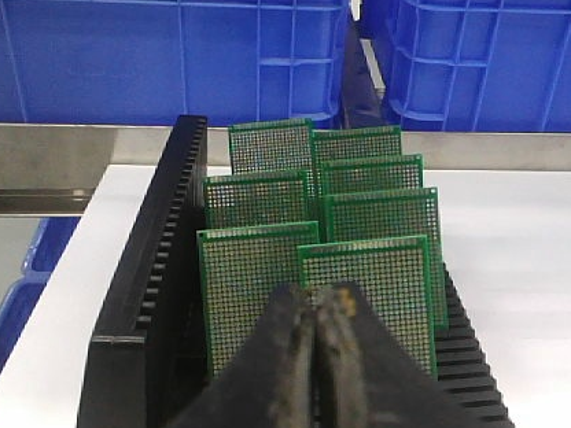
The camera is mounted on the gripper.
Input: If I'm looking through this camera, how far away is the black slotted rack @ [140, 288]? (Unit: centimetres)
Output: Its depth is about 28.8 centimetres.
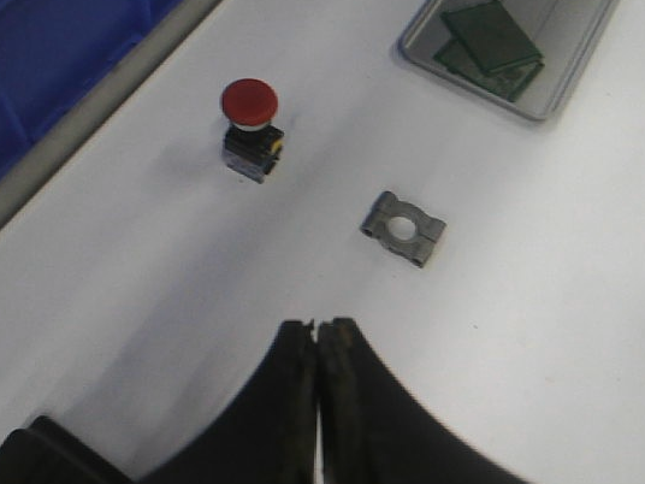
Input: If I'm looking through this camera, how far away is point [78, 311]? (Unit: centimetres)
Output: Its depth is about 40.2 centimetres.
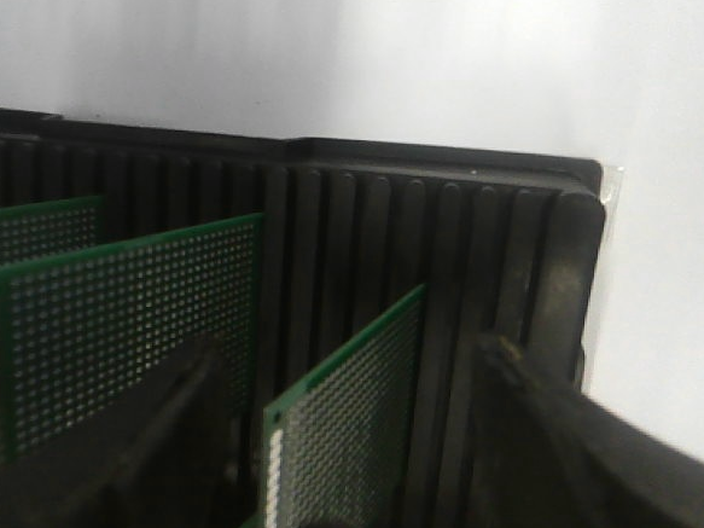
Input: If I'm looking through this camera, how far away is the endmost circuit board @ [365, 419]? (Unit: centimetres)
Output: Its depth is about 14.1 centimetres.
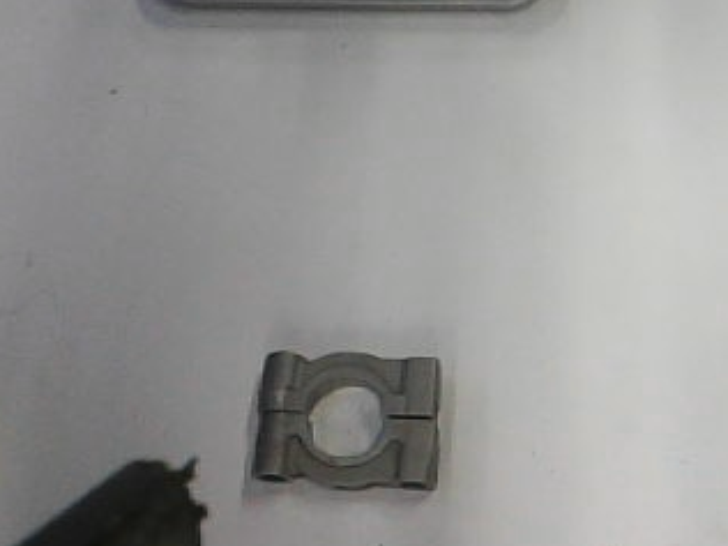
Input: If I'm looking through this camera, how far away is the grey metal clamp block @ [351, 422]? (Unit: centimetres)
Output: Its depth is about 34.0 centimetres.
